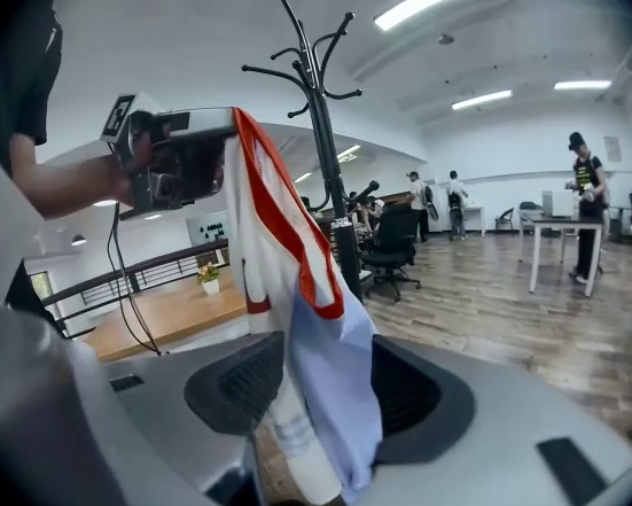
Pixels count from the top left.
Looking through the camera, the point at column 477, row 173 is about 3.10 m away.
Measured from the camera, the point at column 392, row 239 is 2.16 m away.
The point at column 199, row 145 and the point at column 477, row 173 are 5.45 m apart.
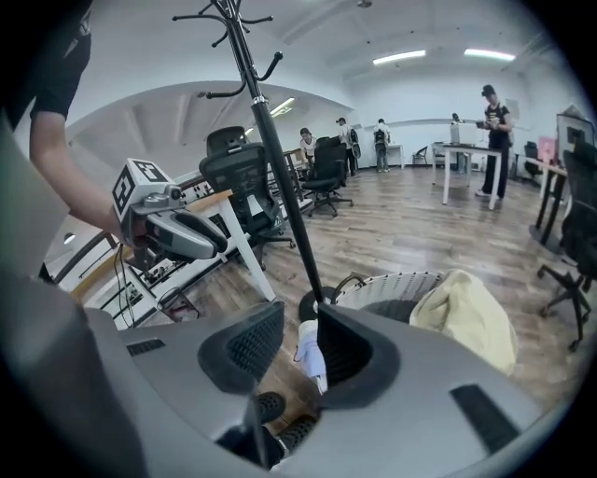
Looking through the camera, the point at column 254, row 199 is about 1.06 m away.
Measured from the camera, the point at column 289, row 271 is 1.15 m away.
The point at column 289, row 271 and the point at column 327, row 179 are 1.32 m apart.
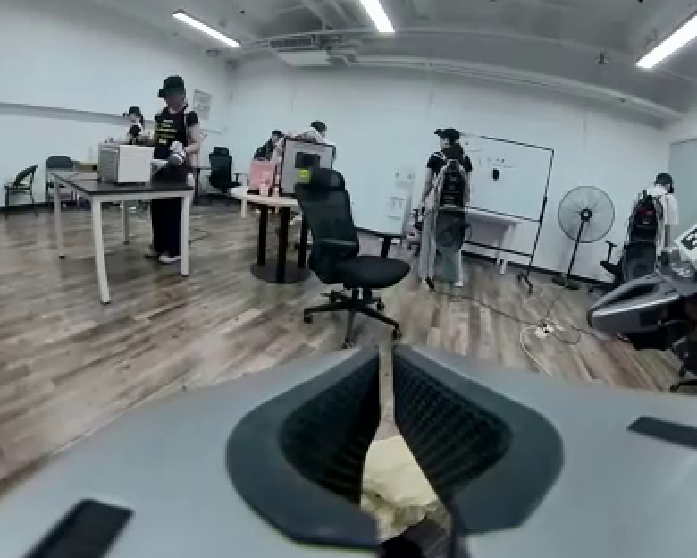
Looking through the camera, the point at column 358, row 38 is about 3.08 m away.
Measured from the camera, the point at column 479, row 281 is 2.98 m away.
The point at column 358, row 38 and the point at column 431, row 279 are 3.75 m apart.
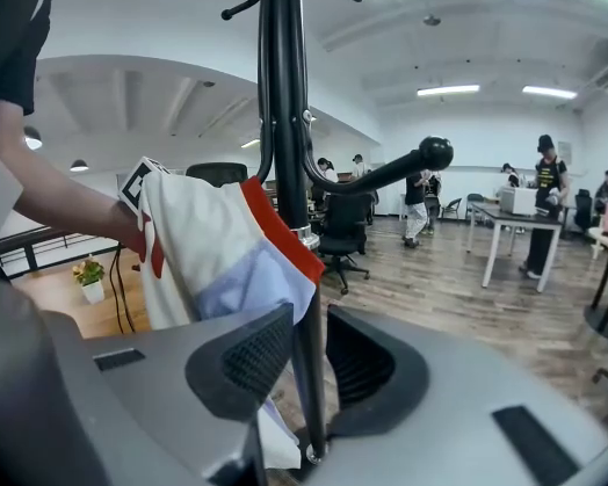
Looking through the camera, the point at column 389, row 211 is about 4.80 m away.
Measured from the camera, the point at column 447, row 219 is 3.81 m away.
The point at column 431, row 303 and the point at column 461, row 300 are 0.32 m apart.
